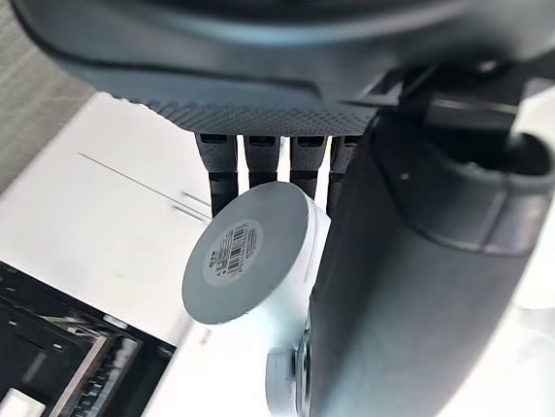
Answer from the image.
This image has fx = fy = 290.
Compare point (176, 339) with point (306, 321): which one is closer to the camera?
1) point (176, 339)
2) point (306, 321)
2
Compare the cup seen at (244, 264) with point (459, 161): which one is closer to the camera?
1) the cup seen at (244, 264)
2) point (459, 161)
2
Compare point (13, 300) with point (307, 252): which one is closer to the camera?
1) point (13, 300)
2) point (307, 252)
2
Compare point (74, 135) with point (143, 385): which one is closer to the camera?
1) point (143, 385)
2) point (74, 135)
1
